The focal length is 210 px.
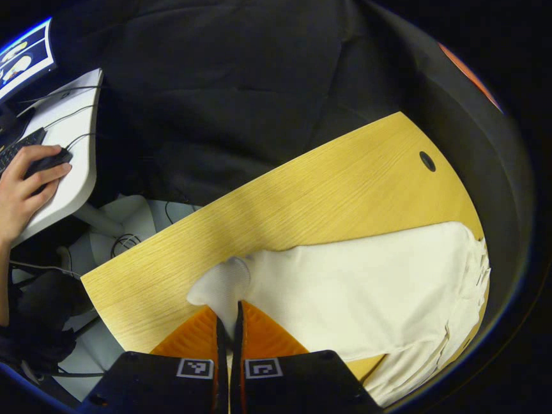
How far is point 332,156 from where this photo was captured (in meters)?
0.27

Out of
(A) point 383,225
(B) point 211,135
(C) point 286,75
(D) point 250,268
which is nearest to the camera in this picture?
(D) point 250,268

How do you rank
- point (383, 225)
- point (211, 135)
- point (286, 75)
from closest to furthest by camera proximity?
point (383, 225)
point (286, 75)
point (211, 135)

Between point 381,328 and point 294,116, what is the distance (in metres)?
0.73

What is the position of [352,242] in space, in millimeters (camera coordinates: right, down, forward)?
(85, 42, 211)

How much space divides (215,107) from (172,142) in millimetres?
271

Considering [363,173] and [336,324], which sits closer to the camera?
[336,324]

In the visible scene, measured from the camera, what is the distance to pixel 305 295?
0.594ft

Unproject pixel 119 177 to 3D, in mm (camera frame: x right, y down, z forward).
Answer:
(-778, -189, 808)

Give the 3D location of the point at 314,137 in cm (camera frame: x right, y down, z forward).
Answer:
(16.5, -32.0, 78.2)

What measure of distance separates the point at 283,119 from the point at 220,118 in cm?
23.0

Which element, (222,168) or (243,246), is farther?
(222,168)

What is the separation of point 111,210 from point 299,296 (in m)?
1.09

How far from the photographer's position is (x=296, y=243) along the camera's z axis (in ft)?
0.66

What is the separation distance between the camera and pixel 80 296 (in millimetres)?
275

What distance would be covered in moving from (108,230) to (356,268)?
92.1 centimetres

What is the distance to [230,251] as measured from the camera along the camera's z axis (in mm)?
182

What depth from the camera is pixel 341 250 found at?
0.21 m

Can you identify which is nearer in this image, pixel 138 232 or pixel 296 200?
pixel 296 200

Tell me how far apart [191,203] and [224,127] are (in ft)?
1.68

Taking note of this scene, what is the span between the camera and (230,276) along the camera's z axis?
15.4 cm

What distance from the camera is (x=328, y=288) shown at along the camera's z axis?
0.19 meters

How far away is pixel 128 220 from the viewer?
0.84 meters
